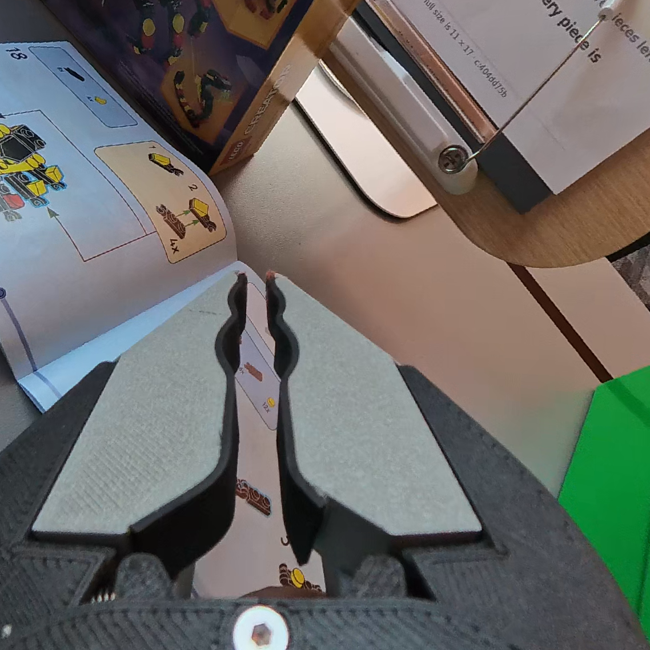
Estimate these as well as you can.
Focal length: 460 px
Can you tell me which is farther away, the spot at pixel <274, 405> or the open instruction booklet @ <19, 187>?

The spot at pixel <274, 405> is more distant.

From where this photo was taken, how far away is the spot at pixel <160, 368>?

The depth is 9.0 cm.

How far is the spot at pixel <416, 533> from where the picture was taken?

6.7 cm.

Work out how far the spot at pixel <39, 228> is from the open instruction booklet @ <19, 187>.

I'd say 1.8 cm.

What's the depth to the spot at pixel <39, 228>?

I'd say 13.2 cm.

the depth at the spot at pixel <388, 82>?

It's roughly 19.9 cm from the lens.

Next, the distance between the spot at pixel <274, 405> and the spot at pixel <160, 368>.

Around 9.3 cm, point to point.

